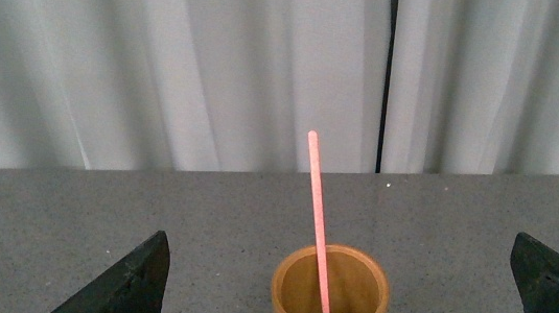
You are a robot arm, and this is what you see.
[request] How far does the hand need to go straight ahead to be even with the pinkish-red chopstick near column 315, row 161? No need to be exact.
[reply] Around 19 centimetres to go.
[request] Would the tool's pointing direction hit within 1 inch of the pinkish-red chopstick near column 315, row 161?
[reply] No
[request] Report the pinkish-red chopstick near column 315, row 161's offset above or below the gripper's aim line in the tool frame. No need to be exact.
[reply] Go 9 centimetres down.
